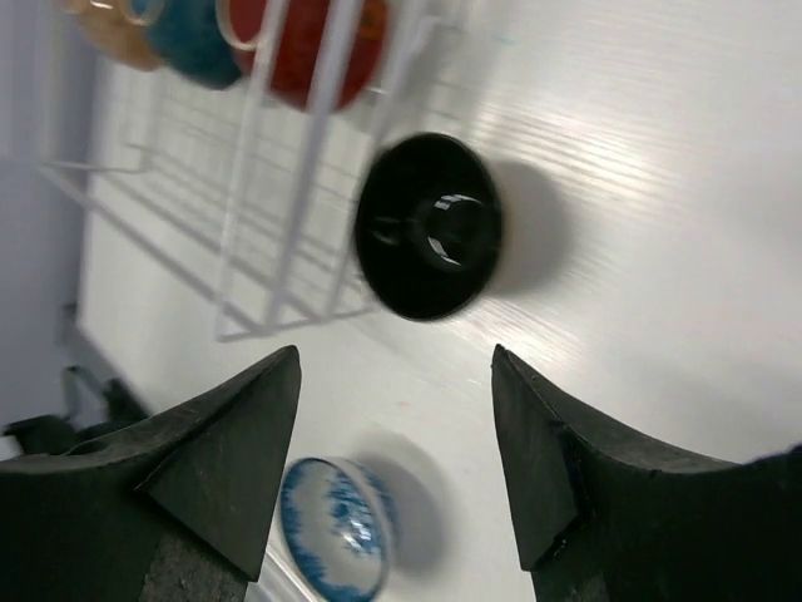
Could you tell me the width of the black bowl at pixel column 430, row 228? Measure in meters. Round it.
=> Around 0.10 meters
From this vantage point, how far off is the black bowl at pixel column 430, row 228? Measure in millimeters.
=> Around 343 millimeters
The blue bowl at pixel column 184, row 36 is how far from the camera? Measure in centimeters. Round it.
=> Around 36 centimeters
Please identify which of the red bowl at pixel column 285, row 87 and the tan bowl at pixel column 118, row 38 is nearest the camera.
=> The red bowl
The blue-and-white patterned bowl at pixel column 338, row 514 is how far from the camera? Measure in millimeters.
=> Around 433 millimeters
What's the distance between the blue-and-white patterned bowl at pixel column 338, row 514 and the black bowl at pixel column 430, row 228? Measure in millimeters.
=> Around 267 millimeters
